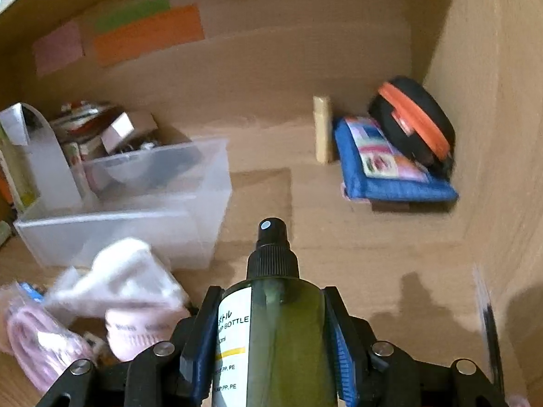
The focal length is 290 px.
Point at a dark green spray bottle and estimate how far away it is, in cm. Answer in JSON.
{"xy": [273, 377], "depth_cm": 7.0}
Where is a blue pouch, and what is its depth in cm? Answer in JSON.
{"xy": [366, 152], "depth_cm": 29.7}
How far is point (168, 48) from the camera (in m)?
0.374
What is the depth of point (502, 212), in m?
0.180
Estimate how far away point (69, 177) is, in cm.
38.9
